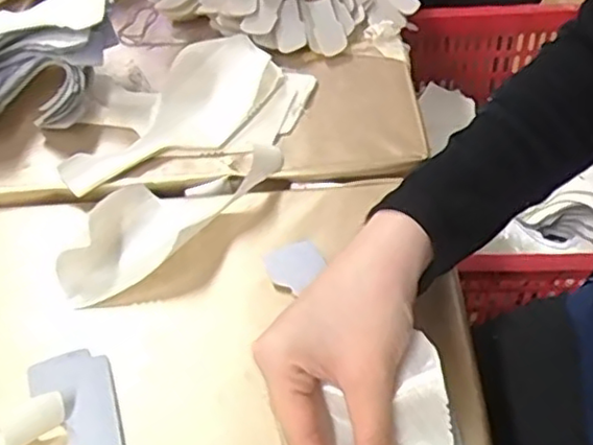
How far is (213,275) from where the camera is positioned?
0.44m

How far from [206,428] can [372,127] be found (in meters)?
0.25

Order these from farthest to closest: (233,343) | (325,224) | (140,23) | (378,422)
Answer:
(140,23) → (325,224) → (233,343) → (378,422)

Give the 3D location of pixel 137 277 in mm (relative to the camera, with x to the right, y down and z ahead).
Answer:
(-97, 33, 430)

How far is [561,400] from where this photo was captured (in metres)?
0.43

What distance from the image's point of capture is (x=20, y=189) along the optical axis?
0.50m

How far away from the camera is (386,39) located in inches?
22.24

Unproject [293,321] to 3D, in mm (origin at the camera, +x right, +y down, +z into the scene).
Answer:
(-1, 47, 336)

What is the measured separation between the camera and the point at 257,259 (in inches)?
17.37

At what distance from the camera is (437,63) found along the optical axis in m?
0.93

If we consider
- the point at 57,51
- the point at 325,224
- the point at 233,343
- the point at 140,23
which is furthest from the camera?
the point at 140,23

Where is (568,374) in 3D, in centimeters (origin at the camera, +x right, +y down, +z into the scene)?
(17.5, 9.7, 44.2)

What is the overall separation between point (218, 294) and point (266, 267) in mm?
34

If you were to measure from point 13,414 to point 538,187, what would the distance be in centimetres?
31.9

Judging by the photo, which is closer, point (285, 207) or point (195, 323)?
point (195, 323)

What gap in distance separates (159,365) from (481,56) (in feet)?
2.25

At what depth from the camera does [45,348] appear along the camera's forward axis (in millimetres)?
408

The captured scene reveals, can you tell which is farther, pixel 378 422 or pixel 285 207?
pixel 285 207

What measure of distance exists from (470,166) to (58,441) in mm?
265

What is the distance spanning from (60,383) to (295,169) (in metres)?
0.20

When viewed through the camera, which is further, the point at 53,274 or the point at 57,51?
the point at 57,51

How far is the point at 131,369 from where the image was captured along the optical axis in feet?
1.30

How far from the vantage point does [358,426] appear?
0.33 m
